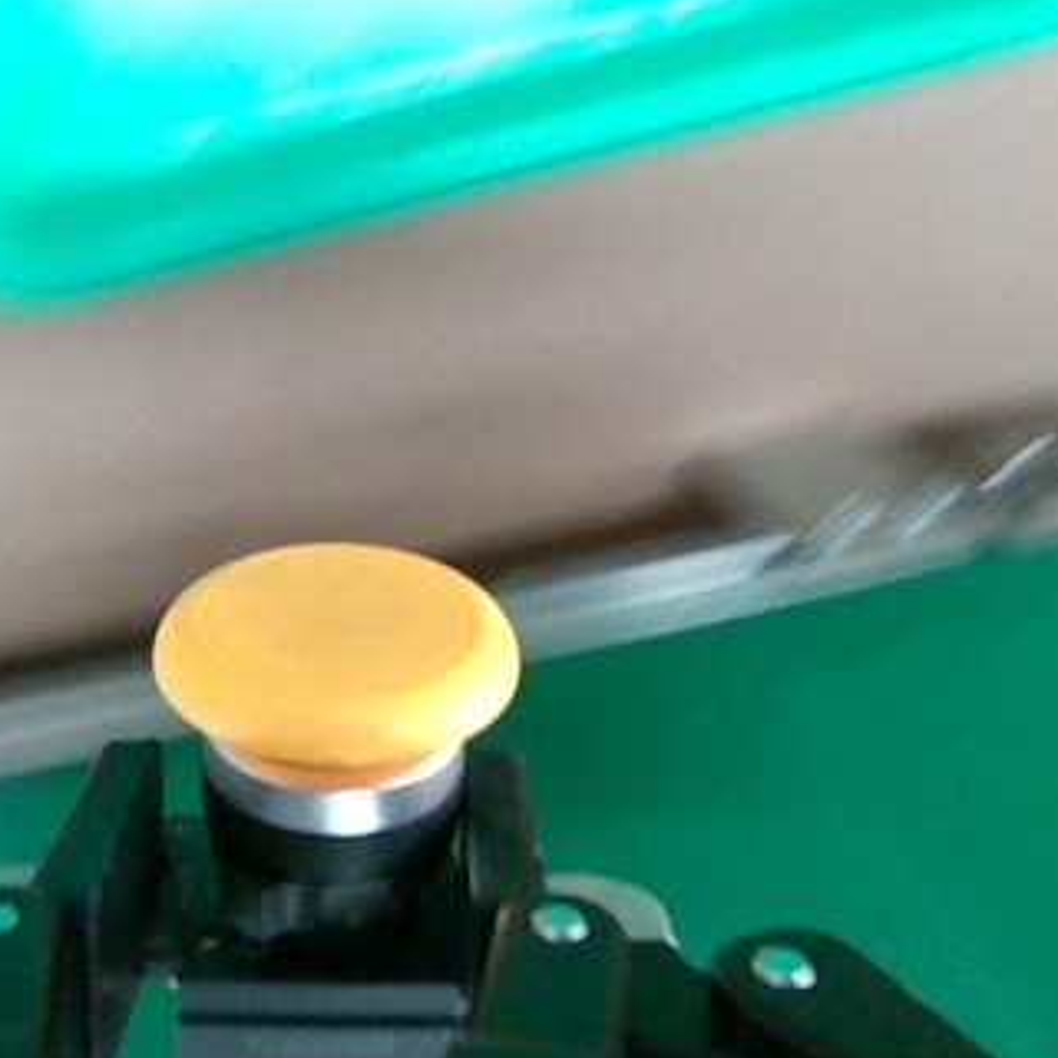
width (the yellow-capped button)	4.0 cm
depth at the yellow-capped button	13.8 cm
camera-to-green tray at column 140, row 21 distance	25.5 cm
